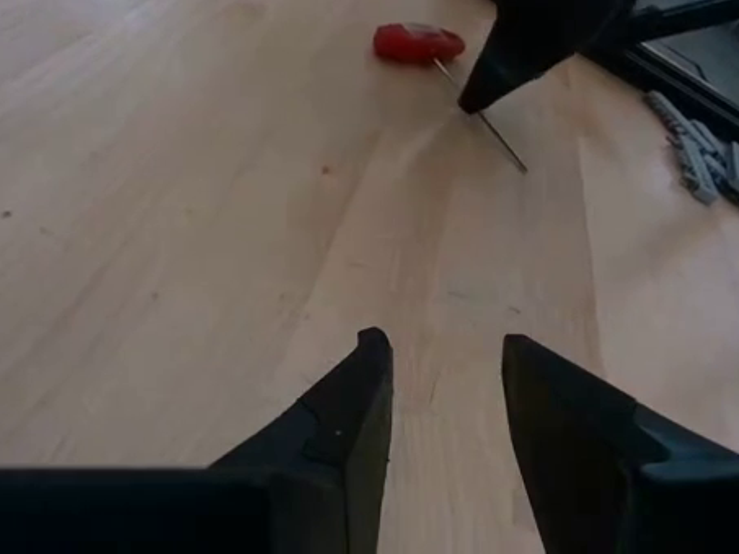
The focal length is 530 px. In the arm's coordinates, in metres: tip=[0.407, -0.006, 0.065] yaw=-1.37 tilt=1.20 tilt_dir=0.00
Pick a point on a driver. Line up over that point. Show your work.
Driver: at (421, 41)
Going straight down, the gripper lands at: (329, 478)
Gap right in the image ≈ 0.023 m
Gap up in the image ≈ 0.270 m
Image right, in the arm's axes = (cos(yaw), sin(yaw)) = (cos(-1.37), sin(-1.37)) = (0.199, -0.980)
Image up, in the arm's axes = (-sin(yaw), cos(yaw)) = (0.980, 0.199)
Move = gap right × image right + gap up × image up = 0.023 × (0.199, -0.980) + 0.270 × (0.980, 0.199) = (0.269, 0.031) m
Target = tip + move = (0.407, -0.006) + (0.269, 0.031) = (0.676, 0.025) m
Distance to move = √(0.269² + 0.031²) = 0.271 m
Already lined up (within 0.02 m)? 0.271 ≥ 0.02, so no
